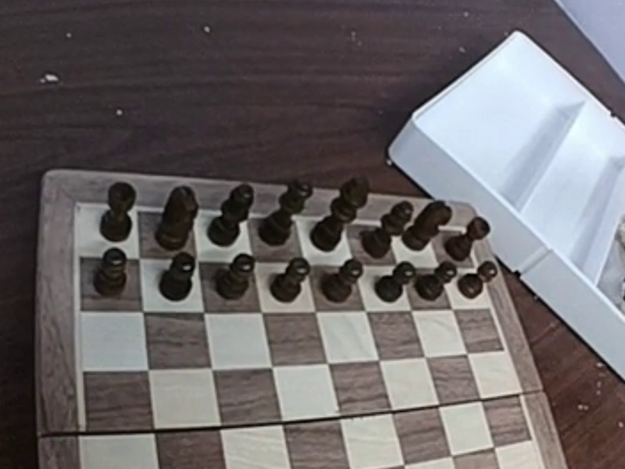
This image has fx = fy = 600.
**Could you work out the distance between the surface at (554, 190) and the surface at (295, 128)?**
Approximately 249 mm.

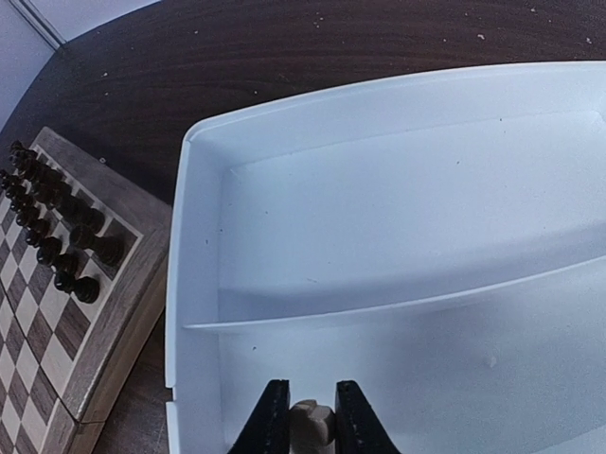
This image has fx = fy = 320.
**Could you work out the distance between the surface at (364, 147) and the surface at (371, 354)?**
Approximately 109 mm.

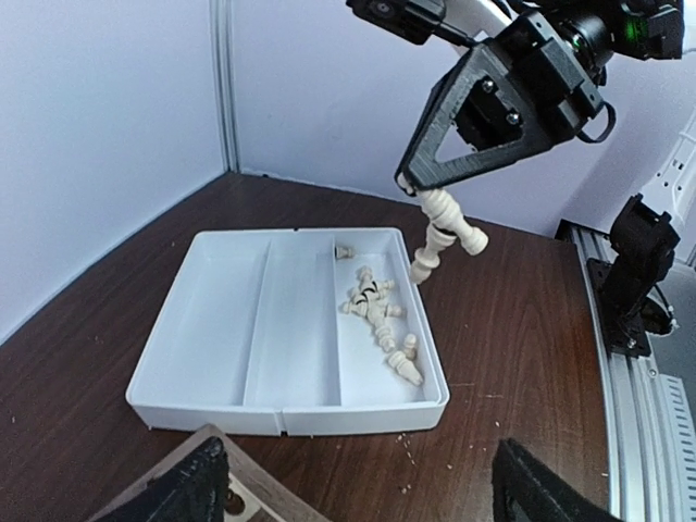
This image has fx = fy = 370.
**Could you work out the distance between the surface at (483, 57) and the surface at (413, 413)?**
Approximately 253 mm.

